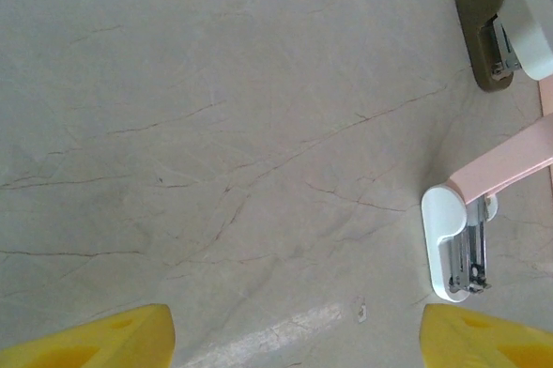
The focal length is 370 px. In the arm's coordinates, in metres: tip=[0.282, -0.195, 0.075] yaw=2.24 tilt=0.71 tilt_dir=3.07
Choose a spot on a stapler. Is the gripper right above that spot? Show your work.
Stapler: pixel (520, 160)
Going straight down, the gripper lands at: (222, 281)
Offset right in the picture ≈ 0.103 m
Offset up in the picture ≈ 0.046 m
Picture right, in the arm's axes = (cos(yaw), sin(yaw)) = (cos(2.24), sin(2.24)) = (-0.620, 0.784)
Picture up, in the arm's axes = (-sin(yaw), cos(yaw)) = (-0.784, -0.620)
Move = offset right * picture right + offset up * picture up = 0.103 * (-0.620, 0.784) + 0.046 * (-0.784, -0.620) = (-0.100, 0.052) m
New position = tip + move = (0.282, -0.195) + (-0.100, 0.052) = (0.182, -0.143) m
Length of the move = sqrt((-0.100)^2 + 0.052^2) = 0.113 m
Lined up (within 0.02 m)? 0.113 >= 0.02, so no
